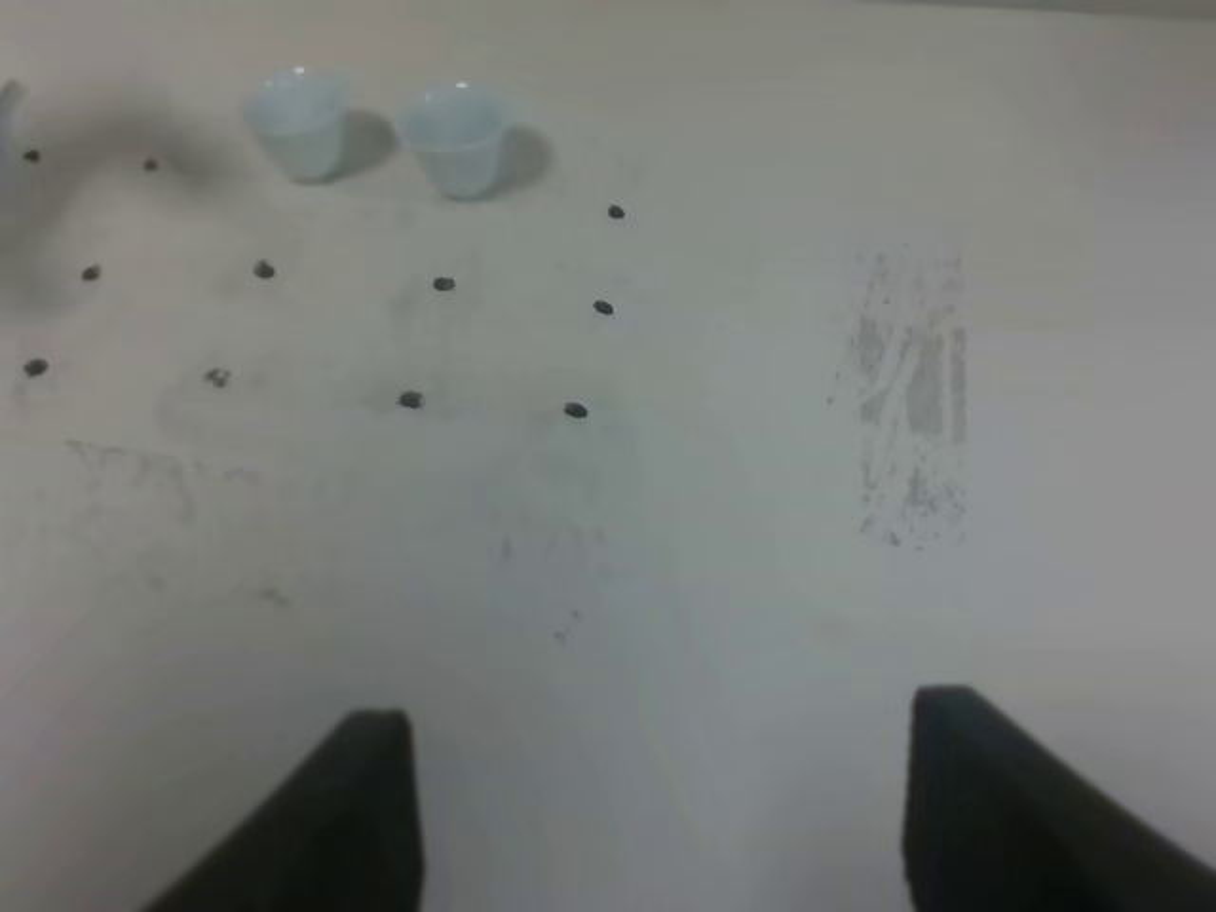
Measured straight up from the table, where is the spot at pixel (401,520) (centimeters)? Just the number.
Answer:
0.0
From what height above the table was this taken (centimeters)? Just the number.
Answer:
36.3
